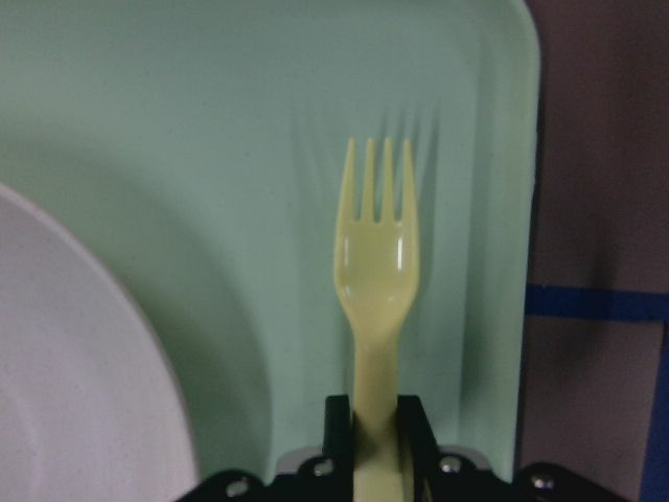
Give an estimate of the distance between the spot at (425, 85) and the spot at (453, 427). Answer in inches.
Approx. 4.4 inches.
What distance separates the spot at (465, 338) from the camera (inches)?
Approx. 6.3 inches.
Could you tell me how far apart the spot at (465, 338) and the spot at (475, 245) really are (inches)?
Approx. 1.2 inches.
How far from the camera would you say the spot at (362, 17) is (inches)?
Approx. 6.0 inches.
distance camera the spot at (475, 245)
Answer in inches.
Approx. 6.2 inches.
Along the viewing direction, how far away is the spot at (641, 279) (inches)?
Approx. 6.2 inches.
